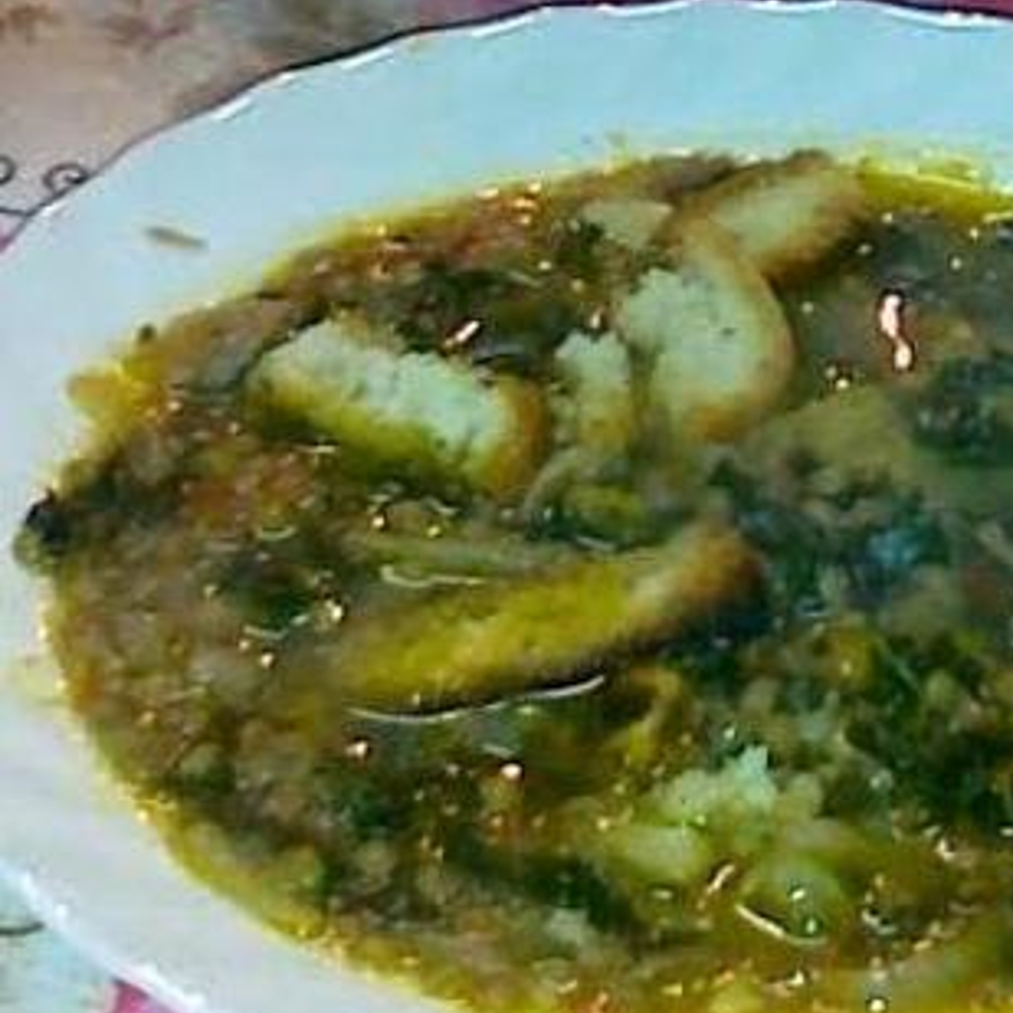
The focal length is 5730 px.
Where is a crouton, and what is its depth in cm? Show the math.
Location: (542, 624)
Opposite edges: (336, 683), (755, 562)
Size in the image = √((755 − 336)² + (683 − 562)²) = 436 px
Actual size ≈ 6.0 cm
Depth = focal length × actual size ÷ size in the image = 5730 × 6.0 ÷ 436 = 78.9 cm
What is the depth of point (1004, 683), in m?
0.78
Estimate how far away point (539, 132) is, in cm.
91.5
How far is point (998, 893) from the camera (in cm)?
75.0
